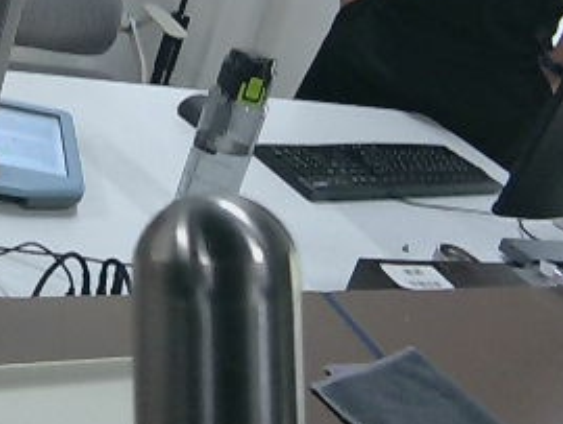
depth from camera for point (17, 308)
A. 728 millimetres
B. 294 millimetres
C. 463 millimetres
A. 728 millimetres

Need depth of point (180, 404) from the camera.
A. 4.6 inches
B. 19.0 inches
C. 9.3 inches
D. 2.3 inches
A. 4.6 inches

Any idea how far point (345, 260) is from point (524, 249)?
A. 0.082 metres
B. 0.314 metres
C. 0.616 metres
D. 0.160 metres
B. 0.314 metres

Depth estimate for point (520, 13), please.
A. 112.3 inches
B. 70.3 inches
B. 70.3 inches

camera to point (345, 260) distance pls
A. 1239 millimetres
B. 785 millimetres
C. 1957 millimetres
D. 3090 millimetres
A. 1239 millimetres

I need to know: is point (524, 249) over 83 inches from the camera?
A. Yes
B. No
B. No

